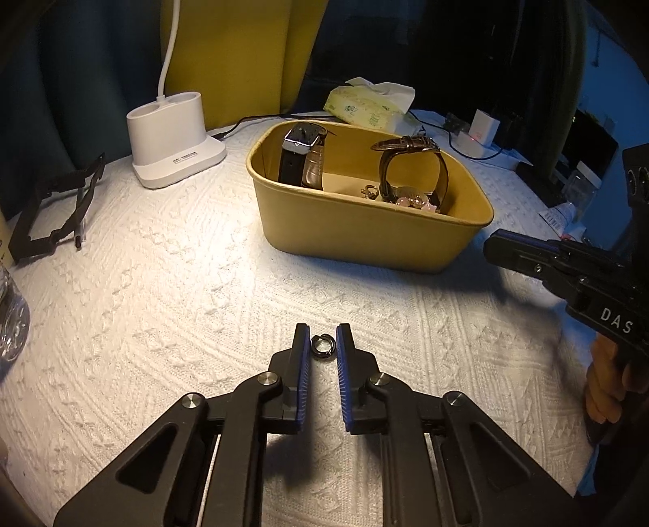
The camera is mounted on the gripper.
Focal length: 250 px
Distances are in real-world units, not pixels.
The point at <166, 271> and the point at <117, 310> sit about 1.7 in from each other.
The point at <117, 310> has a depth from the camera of 4.6 in.
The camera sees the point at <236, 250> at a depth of 6.4 in.
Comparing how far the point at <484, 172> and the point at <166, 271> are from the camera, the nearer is the point at <166, 271>.
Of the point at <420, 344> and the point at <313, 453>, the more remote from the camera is the point at <420, 344>.
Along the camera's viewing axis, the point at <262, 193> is 5.2 in out.
